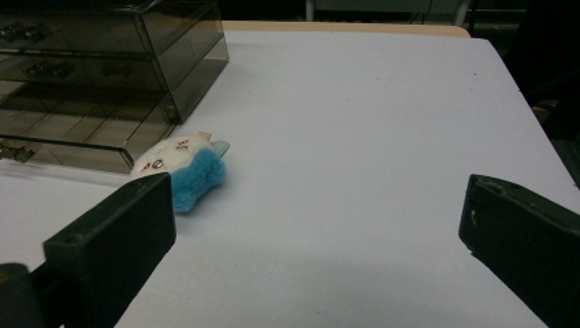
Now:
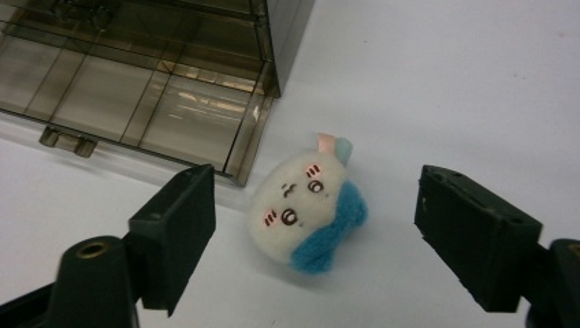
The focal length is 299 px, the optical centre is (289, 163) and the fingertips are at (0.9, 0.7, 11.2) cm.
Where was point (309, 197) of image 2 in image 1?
[174, 153]
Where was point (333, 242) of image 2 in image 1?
[188, 178]
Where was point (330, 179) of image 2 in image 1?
[194, 144]
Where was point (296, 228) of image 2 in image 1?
[161, 170]
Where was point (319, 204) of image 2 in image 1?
[181, 155]
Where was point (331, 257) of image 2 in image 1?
[197, 204]
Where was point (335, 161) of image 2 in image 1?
[203, 139]
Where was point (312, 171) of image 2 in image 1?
[183, 142]
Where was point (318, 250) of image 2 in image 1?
[175, 183]
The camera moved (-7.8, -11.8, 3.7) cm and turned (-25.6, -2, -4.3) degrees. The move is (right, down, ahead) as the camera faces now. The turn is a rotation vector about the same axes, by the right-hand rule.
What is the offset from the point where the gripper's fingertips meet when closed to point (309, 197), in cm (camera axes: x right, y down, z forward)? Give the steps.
In image 1: (174, 153)
Lens distortion: small
Corrected for the turn = (174, 153) rotated by (25.6, 2, 4.3) degrees = (178, -1)
Disparity in y = -1 - 197 = -198 px
Pixels from centre = -1 - 163 = -164 px
Depth = (focal length · move down - pixels from centre · move ahead) / disparity = (299 · (-11.8) - (-164) · 3.7) / (-198) = (-3528.2 - (-606.8)) / (-198) = -2921.4 / (-198) = 14.8 cm
Right of the camera = (x - centre x) · depth / focal length = (309 - 289) · 14.8 / 299 = 1.0 cm
Down from the camera = (y - centre y) · depth / focal length = (197 - 163) · 14.8 / 299 = 1.7 cm
From the fingertips = (right, down, depth) - fingertips = (1.0, 1.7, 14.8) - (0.9, 0.7, 11.2) = (0.1, 1.0, 3.6) cm
Would closing now pinch that exact spot? no
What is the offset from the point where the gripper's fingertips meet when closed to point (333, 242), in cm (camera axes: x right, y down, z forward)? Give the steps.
In image 1: (188, 178)
Lens distortion: small
Corrected for the turn = (188, 178) rotated by (25.6, 2, 4.3) degrees = (196, 30)
Disparity in y = 30 - 242 = -212 px
Pixels from centre = 30 - 163 = -133 px
Depth = (focal length · move down - pixels from centre · move ahead) / disparity = (299 · (-11.8) - (-133) · 3.7) / (-212) = (-3528.2 - (-492.1)) / (-212) = -3036.1 / (-212) = 14.3 cm
Right of the camera = (x - centre x) · depth / focal length = (333 - 289) · 14.3 / 299 = 2.1 cm
Down from the camera = (y - centre y) · depth / focal length = (242 - 163) · 14.3 / 299 = 3.8 cm
From the fingertips = (right, down, depth) - fingertips = (2.1, 3.8, 14.3) - (0.9, 0.7, 11.2) = (1.2, 3.1, 3.1) cm
Would closing now pinch that exact spot? no
